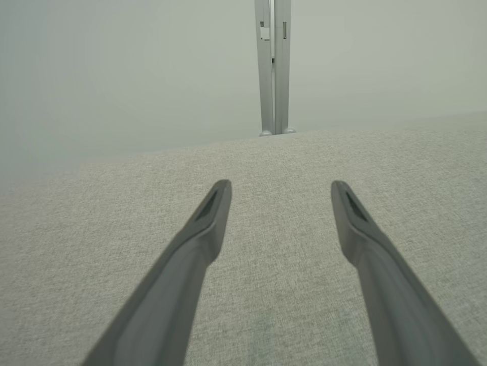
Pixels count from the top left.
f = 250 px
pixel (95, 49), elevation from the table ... 4 inches.
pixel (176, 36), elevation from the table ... 4 inches.
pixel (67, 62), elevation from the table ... 3 inches.
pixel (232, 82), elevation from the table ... 0 inches.
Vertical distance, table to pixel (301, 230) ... 0 inches.
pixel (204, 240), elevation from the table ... 4 inches.
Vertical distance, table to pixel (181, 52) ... 3 inches.
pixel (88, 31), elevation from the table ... 5 inches.
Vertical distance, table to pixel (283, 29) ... 4 inches.
